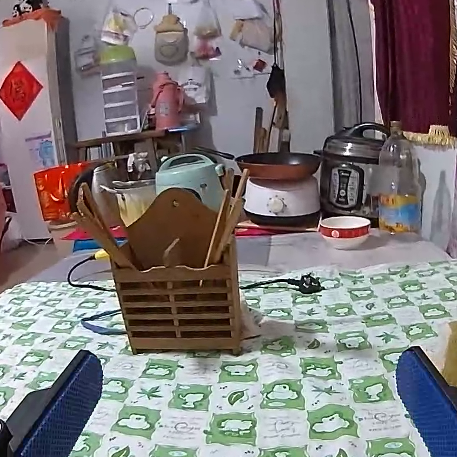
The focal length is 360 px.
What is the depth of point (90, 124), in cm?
245.1
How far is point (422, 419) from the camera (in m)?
0.09
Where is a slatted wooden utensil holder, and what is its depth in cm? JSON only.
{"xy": [172, 307], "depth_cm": 41.7}
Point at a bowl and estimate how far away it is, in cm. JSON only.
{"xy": [345, 232], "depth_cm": 78.7}
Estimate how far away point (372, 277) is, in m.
0.62
